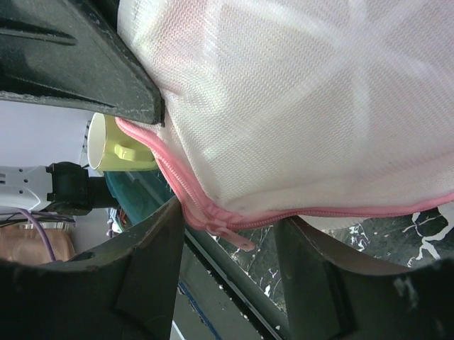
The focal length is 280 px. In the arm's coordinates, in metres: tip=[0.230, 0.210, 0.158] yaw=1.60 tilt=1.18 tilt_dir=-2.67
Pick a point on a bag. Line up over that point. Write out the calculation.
Bag: pixel (311, 108)
Going straight down, the gripper lands at: (344, 207)
Offset right in the picture ≈ 0.068 m (measured in the arm's xy plane; from this camera angle, the point appears left of the landing spot)
Offset up in the picture ≈ 0.032 m
Picture right, in the arm's axes = (cos(yaw), sin(yaw)) = (cos(1.60), sin(1.60)) = (-0.029, 1.000)
Picture up, in the arm's axes = (-sin(yaw), cos(yaw)) = (-1.000, -0.029)
Move = offset right × picture right + offset up × picture up = 0.068 × (-0.029, 1.000) + 0.032 × (-1.000, -0.029) = (-0.034, 0.067) m
Goal = tip + move = (0.230, 0.210) + (-0.034, 0.067) = (0.196, 0.277) m
Length of the move = √((-0.034)² + 0.067²) = 0.075 m
Lined up already (within 0.02 m)? 0.075 ≥ 0.02, so no
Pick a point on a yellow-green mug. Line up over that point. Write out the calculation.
Yellow-green mug: pixel (112, 151)
Going straight down, the gripper lands at: (344, 207)
Offset right in the picture ≈ -0.249 m
Offset up in the picture ≈ 0.073 m
Picture right, in the arm's axes = (cos(yaw), sin(yaw)) = (cos(1.60), sin(1.60)) = (-0.029, 1.000)
Picture up, in the arm's axes = (-sin(yaw), cos(yaw)) = (-1.000, -0.029)
Move = offset right × picture right + offset up × picture up = -0.249 × (-0.029, 1.000) + 0.073 × (-1.000, -0.029) = (-0.066, -0.251) m
Goal = tip + move = (0.230, 0.210) + (-0.066, -0.251) = (0.164, -0.041) m
Length of the move = √((-0.066)² + (-0.251)²) = 0.260 m
Lined up already (within 0.02 m)? 0.260 ≥ 0.02, so no
